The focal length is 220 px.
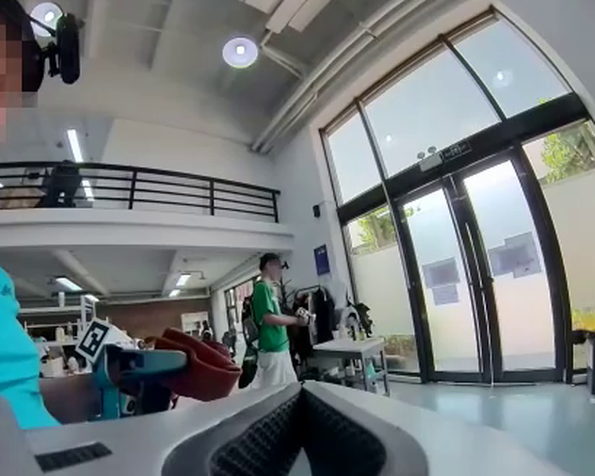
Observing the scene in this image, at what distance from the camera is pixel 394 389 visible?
7.139ft

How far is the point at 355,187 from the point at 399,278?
5.360ft

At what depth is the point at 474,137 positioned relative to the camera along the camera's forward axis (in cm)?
202.7

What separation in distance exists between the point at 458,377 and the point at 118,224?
4.708m

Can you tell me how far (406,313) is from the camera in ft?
8.418

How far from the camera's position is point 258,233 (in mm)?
3812

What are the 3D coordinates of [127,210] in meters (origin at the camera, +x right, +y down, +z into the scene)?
(-2.333, -0.452, 2.649)

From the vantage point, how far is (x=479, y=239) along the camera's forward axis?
77.48 inches

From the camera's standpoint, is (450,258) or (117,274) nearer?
(450,258)

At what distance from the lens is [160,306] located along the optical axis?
6265mm

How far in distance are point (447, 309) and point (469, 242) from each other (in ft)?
2.637

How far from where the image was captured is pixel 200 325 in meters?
6.552

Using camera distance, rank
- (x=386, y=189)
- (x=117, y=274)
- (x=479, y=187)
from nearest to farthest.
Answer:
(x=479, y=187), (x=386, y=189), (x=117, y=274)

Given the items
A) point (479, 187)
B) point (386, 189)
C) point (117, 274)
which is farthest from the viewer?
point (117, 274)

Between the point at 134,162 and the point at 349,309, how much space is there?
4073mm

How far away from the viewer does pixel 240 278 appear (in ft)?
19.317

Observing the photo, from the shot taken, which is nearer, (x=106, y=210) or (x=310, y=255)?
(x=106, y=210)

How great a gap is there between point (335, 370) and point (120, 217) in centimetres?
342.0

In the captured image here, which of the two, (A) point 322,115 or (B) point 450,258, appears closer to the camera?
(B) point 450,258

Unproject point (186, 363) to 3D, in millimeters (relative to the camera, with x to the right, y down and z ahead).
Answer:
(-156, 168, 255)

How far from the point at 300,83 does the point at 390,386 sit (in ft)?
17.318

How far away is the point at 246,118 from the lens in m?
4.720

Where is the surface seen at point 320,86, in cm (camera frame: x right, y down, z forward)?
(37.1, -257.0, 344.4)
